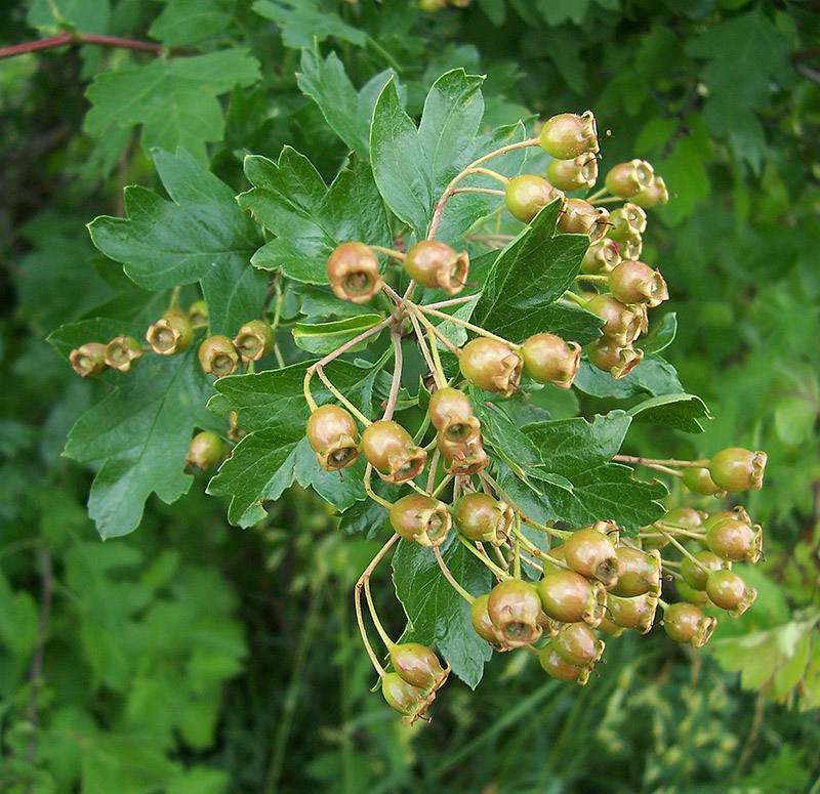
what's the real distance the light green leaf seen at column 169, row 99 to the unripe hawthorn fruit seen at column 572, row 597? Measured point to point, the light green leaf seen at column 169, row 99 and the unripe hawthorn fruit seen at column 572, row 597 are 13.6 cm apart.
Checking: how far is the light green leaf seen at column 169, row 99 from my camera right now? The distance between the camera and the light green leaf seen at column 169, row 99 comes out to 23.5 cm.
